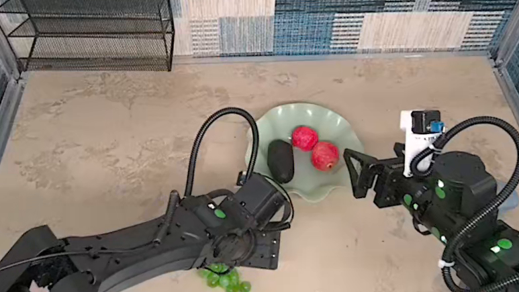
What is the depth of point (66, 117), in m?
1.142
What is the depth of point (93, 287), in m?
0.471
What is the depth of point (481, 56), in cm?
126.0
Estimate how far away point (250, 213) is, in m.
0.678
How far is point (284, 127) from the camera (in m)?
1.060
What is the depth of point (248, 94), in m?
1.167
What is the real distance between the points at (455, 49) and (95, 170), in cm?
90.9
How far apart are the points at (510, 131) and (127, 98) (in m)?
0.802
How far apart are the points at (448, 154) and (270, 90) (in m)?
0.588
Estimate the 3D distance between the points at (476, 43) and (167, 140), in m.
0.791
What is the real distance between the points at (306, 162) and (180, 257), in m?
0.501
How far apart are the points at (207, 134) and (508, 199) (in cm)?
40.2
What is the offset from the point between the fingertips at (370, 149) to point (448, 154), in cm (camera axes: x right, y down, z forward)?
5.1, -0.8, -17.9
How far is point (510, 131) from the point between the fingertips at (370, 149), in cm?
22.5
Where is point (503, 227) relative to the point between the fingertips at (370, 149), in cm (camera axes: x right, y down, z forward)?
11.7, 8.2, -18.1
